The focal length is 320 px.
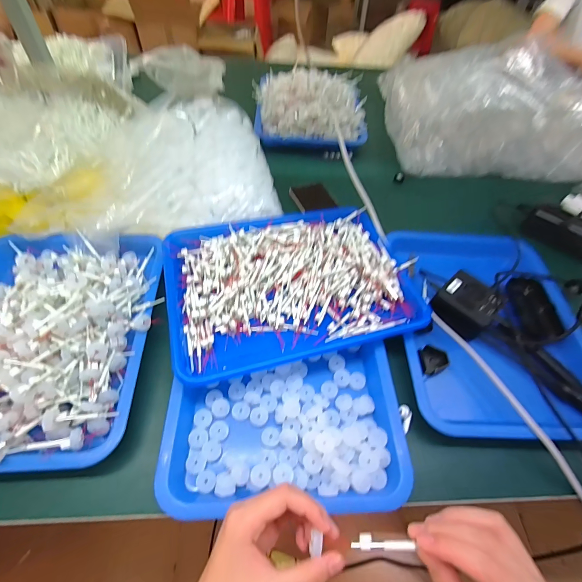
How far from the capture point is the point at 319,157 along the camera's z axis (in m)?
0.735

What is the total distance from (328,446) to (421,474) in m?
0.213

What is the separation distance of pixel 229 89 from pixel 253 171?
2.132 metres

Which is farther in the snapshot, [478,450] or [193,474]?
[478,450]

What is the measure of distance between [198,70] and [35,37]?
37.8cm

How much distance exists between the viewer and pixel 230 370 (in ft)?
1.276

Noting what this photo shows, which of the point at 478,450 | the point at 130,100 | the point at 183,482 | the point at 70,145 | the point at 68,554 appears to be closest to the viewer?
the point at 183,482

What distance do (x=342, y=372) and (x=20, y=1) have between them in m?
0.855

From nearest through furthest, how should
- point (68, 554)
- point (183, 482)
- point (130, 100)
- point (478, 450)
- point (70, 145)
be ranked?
point (183, 482) < point (478, 450) < point (70, 145) < point (130, 100) < point (68, 554)

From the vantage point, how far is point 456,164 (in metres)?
0.694

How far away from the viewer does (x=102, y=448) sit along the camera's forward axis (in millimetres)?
338

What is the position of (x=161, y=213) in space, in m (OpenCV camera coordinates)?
(-0.216, -0.129, 0.536)

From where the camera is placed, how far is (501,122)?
2.153ft

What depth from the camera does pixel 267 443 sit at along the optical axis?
36.5 cm

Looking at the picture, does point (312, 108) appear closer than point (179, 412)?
No

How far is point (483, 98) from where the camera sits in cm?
67.4

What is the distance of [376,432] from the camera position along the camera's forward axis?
1.219 ft

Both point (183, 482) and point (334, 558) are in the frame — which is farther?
point (183, 482)

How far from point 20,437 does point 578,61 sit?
157.2 cm

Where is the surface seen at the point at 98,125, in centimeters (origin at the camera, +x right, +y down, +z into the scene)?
(-32.8, -28.2, 54.7)

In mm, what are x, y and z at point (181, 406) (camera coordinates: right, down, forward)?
(-125, 132, 366)

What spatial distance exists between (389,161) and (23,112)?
720mm

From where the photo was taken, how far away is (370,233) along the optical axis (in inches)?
20.49
